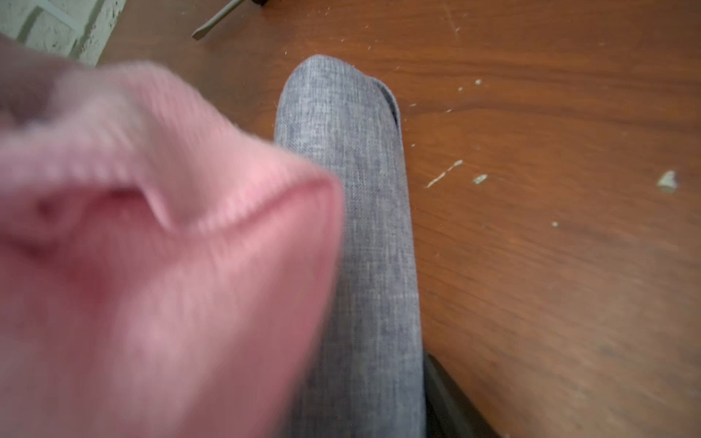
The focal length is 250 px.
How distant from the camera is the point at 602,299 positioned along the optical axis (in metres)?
0.08

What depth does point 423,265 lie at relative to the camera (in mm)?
110

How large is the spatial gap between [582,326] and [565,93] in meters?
0.09

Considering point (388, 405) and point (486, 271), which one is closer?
point (388, 405)

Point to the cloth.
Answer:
[151, 246]

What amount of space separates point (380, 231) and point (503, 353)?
0.207ft

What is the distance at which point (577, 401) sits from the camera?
80 mm

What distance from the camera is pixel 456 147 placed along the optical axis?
115 mm

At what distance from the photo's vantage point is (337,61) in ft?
0.37

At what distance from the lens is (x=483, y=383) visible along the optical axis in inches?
3.61

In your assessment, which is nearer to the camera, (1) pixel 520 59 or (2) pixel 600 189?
(2) pixel 600 189

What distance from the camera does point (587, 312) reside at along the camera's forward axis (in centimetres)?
8.4

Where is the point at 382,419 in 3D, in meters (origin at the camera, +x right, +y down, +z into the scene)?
(0.010, 0.055, 0.072)

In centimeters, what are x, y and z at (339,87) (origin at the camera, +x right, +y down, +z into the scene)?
(-0.4, -5.6, 10.9)

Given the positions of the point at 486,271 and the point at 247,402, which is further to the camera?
the point at 486,271

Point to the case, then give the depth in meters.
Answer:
[360, 227], 0.086 meters

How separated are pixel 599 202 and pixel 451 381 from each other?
0.08 meters

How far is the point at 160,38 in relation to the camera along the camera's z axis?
1.005 feet

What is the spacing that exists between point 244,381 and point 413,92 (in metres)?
0.14
